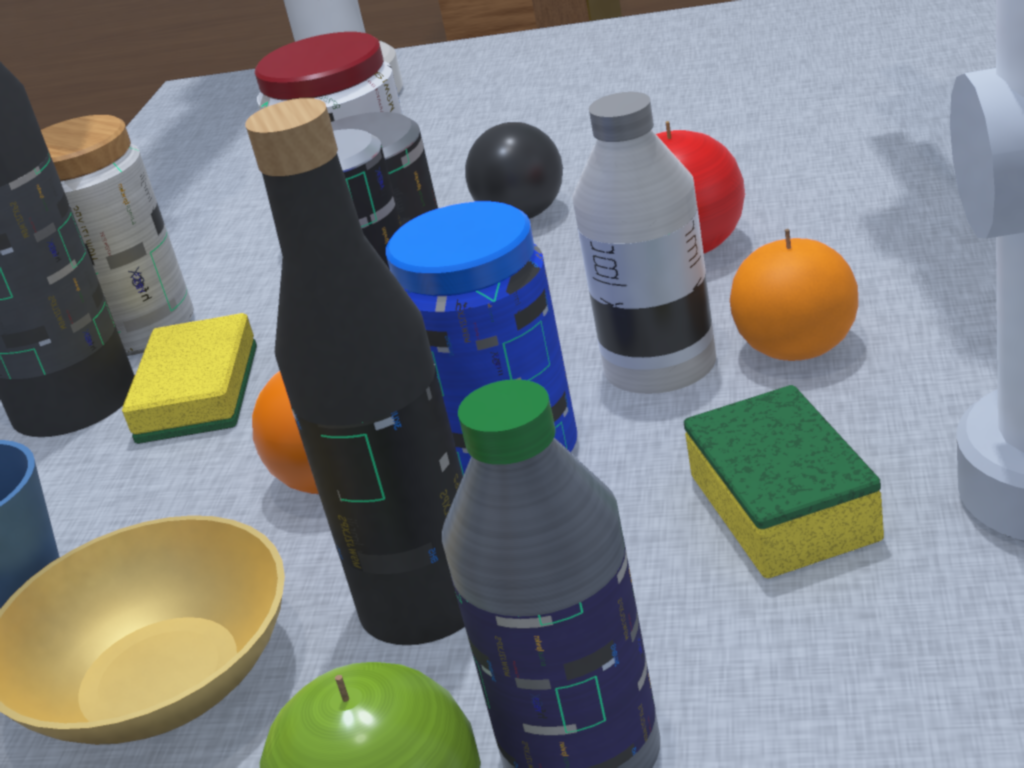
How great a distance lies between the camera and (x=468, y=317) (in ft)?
2.103

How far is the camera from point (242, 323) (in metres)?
0.847

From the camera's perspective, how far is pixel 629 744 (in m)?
0.517

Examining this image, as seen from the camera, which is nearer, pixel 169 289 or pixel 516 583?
pixel 516 583

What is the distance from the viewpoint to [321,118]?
1.688 feet

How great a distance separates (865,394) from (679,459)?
100 millimetres

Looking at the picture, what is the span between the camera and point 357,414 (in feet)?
1.815

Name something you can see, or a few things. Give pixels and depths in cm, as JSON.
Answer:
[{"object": "bottle", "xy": [359, 385], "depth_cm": 54.7}, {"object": "sponge", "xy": [191, 379], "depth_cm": 80.0}]

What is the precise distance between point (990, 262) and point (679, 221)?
204mm

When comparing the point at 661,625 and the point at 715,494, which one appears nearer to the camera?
the point at 661,625

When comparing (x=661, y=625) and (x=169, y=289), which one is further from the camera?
(x=169, y=289)

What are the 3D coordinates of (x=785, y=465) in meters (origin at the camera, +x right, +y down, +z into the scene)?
(0.117, 0.035, 0.618)

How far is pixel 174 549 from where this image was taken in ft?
2.171

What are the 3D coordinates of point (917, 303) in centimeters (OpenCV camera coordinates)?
(21.7, -4.3, 77.2)

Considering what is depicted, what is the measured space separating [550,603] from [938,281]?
40.5cm

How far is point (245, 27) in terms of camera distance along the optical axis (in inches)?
160.13

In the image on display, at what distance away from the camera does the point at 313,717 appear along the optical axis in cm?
48.8

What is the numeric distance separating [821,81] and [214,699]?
26.93 inches
